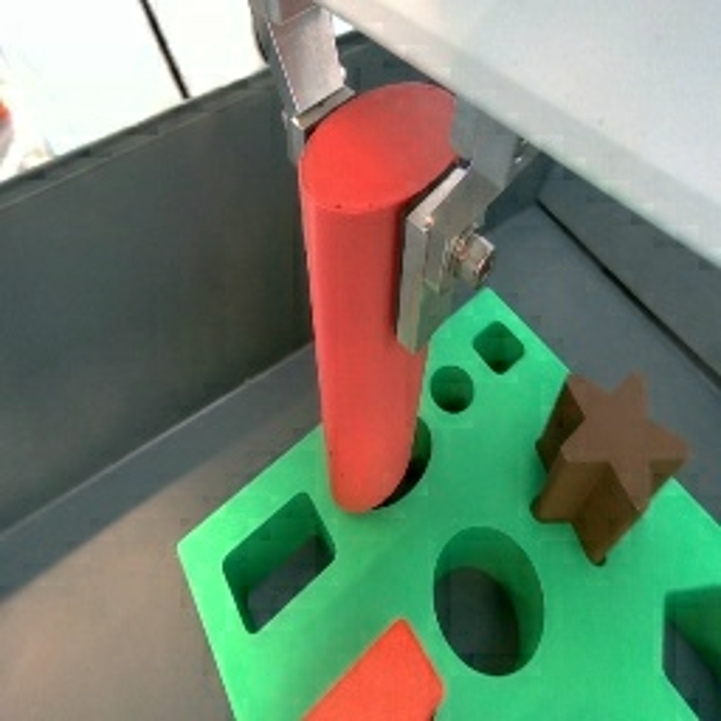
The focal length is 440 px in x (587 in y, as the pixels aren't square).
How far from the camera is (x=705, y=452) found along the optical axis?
0.291 metres

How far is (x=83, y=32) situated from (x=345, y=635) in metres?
0.325

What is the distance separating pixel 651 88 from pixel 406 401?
4.73 inches

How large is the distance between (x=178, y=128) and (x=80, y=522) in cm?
20.5

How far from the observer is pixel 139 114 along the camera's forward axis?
32.8 cm

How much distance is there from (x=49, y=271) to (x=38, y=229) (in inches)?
0.75

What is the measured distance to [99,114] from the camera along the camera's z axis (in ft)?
1.030

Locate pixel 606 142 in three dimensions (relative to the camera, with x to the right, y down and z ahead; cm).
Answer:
(4.0, -2.6, 6.8)

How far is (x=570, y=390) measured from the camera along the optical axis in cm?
20.2

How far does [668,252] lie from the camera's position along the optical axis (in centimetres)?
33.3

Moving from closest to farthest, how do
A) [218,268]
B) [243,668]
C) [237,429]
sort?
[243,668], [218,268], [237,429]

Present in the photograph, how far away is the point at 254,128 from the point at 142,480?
0.194 meters

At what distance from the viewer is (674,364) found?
323mm

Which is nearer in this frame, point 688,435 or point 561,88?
point 561,88

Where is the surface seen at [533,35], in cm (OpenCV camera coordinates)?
(2.8, -3.8, 6.8)

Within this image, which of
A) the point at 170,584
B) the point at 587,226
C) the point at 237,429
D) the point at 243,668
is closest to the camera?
the point at 243,668

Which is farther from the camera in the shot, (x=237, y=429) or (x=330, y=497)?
(x=237, y=429)

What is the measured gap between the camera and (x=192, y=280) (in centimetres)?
29.1

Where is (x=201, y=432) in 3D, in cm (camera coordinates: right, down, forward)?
(-11.0, 3.9, 32.0)

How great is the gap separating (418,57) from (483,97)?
0.049 feet

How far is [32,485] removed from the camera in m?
0.290

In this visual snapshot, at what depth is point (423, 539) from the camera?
22.5cm

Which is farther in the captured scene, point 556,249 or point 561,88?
point 556,249
